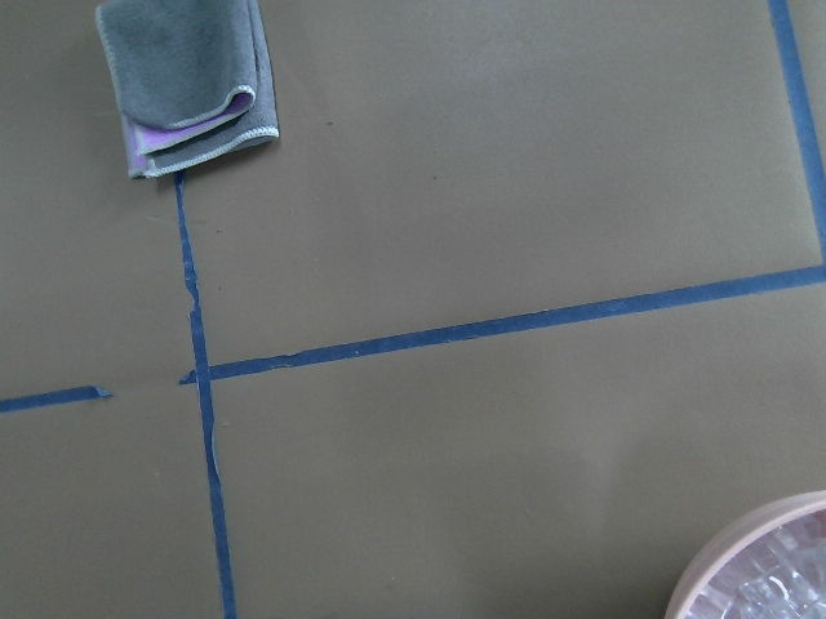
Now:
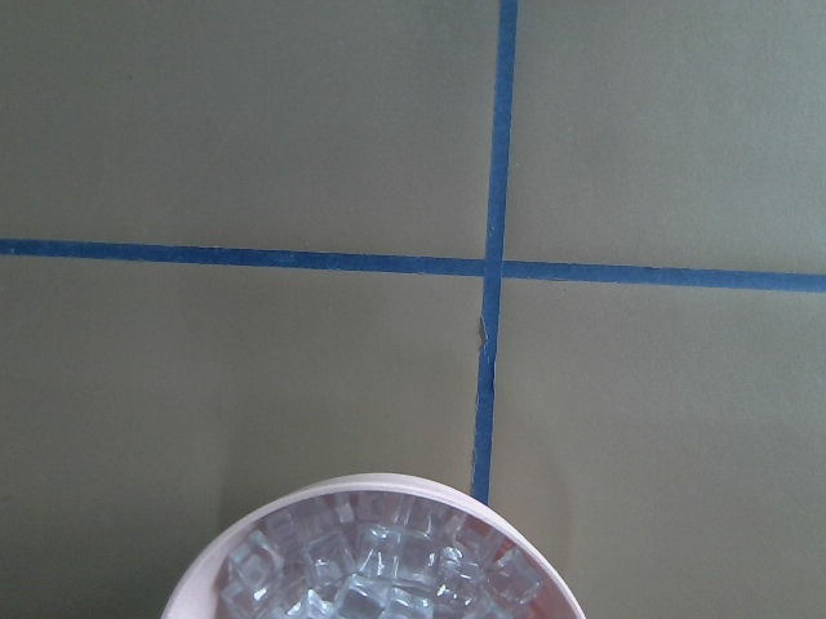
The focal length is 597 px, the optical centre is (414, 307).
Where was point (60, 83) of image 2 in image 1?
[373, 197]
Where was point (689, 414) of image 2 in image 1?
out of view
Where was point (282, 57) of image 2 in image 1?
[572, 125]
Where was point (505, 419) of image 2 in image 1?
out of view
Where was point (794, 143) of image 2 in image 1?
out of view
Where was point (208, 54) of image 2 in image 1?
[502, 140]
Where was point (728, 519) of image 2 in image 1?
out of view
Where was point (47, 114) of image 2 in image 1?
[366, 226]
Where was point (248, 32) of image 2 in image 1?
[535, 112]
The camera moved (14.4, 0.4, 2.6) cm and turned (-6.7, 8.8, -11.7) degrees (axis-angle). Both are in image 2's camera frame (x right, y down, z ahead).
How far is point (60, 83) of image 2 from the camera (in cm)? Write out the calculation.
Match in image 1: (373, 197)
Lens distortion: small
With the camera's turn undone = (373, 197) rotated by (6.7, -8.8, 11.7) degrees = (309, 104)
Disparity in x = 309 - 60 = 249 px
Pixels from centre = 309 - 414 = -105 px
Depth = (focal length * move right - pixels from centre * move ahead) / disparity = (597 * 14.4 - (-105) * 2.6) / 249 = (8596.8 - (-273)) / 249 = 8869.8 / 249 = 35.6 cm
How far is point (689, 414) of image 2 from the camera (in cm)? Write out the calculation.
Match in image 1: out of view, so can't triangulate
Estimated depth ~ 34.1 cm
